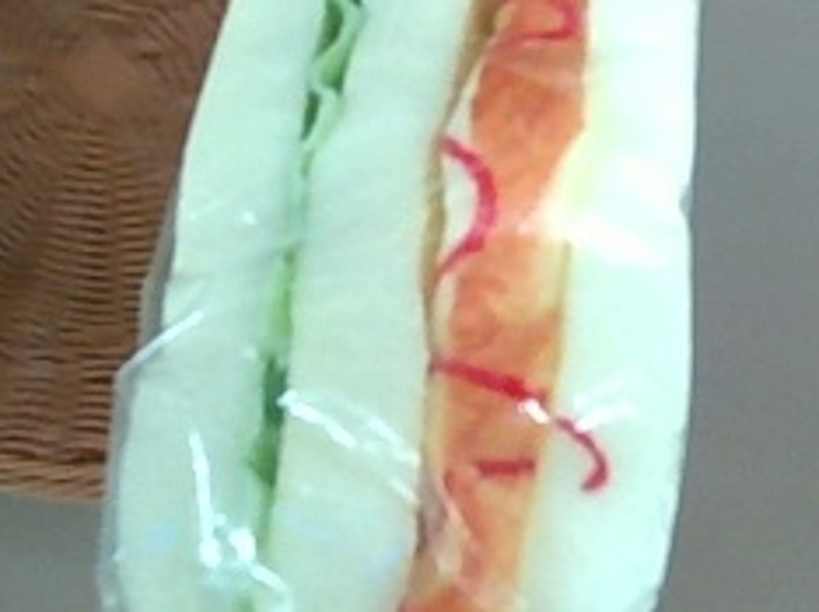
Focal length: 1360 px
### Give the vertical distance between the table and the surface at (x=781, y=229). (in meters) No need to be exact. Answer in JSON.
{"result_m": 0.00}

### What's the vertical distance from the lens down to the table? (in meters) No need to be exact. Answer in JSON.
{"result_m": 0.50}

